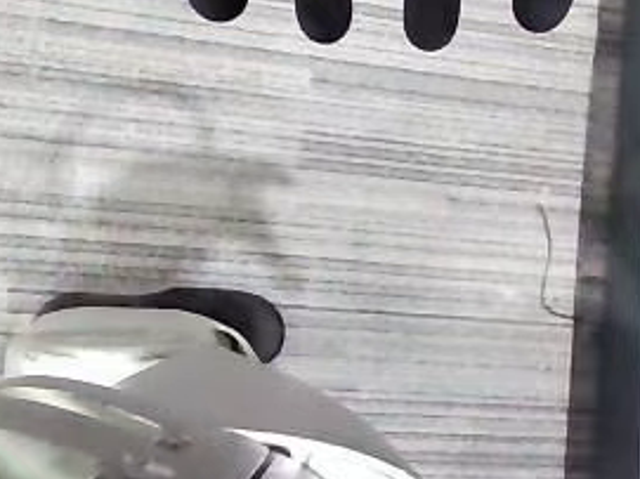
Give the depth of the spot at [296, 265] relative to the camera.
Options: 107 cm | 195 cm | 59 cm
59 cm

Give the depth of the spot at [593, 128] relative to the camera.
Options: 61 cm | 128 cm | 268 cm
61 cm

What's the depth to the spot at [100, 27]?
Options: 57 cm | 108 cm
57 cm

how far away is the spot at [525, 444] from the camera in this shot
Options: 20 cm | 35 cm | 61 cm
61 cm

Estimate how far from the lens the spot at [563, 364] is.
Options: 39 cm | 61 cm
61 cm

